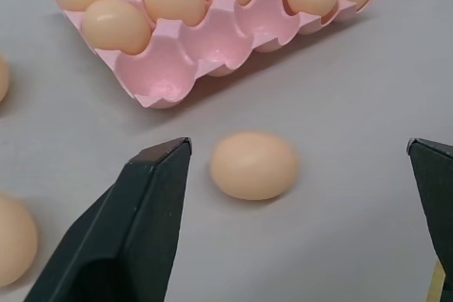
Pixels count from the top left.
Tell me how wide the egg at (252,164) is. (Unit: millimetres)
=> 48 mm
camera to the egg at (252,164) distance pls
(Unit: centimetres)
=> 19.3 cm
